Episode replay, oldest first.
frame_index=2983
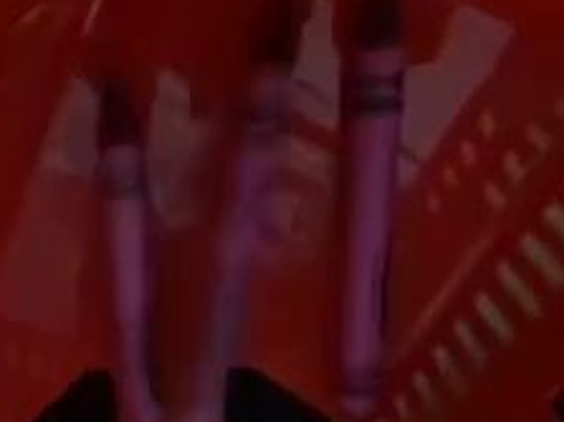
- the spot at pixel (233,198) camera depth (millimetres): 156
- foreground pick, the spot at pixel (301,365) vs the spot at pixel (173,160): spot at pixel (173,160)
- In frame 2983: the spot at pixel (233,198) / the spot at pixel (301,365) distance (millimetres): 43
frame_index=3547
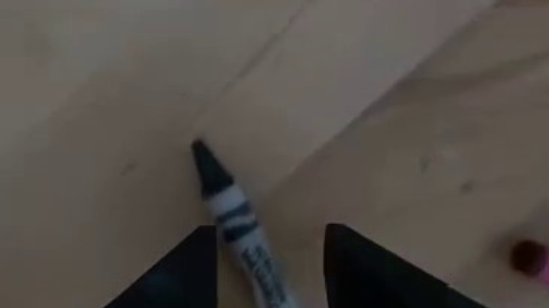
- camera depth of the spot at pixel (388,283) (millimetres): 79
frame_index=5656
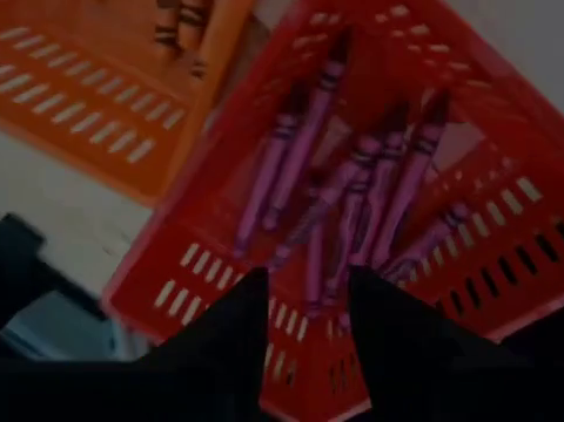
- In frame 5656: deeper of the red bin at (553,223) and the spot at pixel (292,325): spot at pixel (292,325)
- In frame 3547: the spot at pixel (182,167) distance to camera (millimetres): 111
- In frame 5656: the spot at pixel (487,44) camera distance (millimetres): 93
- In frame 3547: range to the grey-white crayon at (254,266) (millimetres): 109
